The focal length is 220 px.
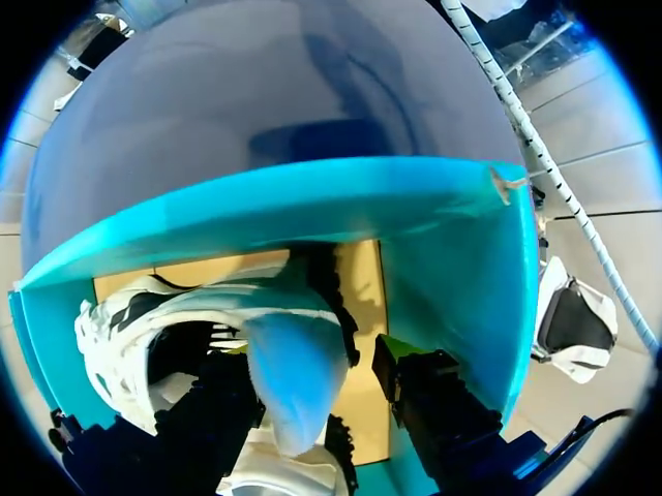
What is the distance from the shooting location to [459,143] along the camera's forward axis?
7.08 inches

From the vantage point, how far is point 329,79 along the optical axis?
172 millimetres

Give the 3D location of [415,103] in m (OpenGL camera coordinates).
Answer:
(0.090, 0.156, -0.177)

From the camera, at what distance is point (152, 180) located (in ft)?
0.544

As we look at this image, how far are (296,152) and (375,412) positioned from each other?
26.2cm

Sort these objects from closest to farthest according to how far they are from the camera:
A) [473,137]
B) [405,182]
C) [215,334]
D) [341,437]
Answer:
[405,182] → [215,334] → [341,437] → [473,137]

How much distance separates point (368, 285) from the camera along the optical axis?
174 millimetres

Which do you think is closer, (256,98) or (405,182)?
(405,182)

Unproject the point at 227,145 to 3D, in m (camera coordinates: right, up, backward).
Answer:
(-0.095, 0.100, -0.170)

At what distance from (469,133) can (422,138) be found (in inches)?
2.72

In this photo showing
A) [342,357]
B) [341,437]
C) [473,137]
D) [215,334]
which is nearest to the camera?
[342,357]

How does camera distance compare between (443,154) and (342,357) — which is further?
(443,154)

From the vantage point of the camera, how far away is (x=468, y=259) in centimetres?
6.4

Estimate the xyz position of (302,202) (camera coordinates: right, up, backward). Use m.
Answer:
(-0.005, 0.009, -0.039)

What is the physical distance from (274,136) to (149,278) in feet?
0.576

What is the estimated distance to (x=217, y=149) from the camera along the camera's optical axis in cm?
16.9

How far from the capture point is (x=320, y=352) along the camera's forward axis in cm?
7.2

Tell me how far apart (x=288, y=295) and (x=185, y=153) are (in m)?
0.184

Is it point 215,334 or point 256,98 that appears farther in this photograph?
point 256,98

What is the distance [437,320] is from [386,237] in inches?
2.89

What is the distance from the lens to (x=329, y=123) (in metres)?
0.174

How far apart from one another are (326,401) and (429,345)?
0.217 feet

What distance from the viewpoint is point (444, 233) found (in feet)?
0.256
